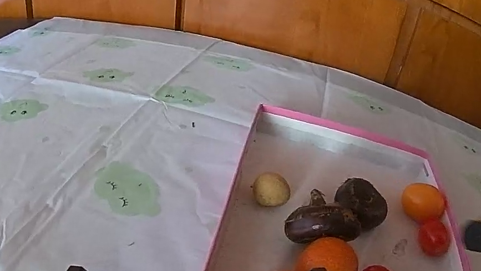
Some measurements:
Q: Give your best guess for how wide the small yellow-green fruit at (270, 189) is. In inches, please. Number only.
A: 1.2
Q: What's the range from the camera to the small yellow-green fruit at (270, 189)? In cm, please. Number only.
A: 24.6
